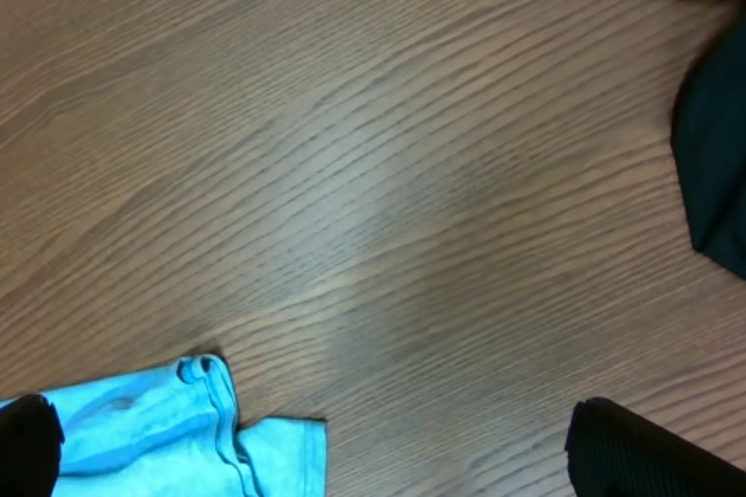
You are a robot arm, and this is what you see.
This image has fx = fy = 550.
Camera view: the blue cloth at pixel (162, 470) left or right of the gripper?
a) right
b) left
b) left

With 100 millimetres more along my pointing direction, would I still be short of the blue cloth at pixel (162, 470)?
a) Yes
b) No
a) Yes

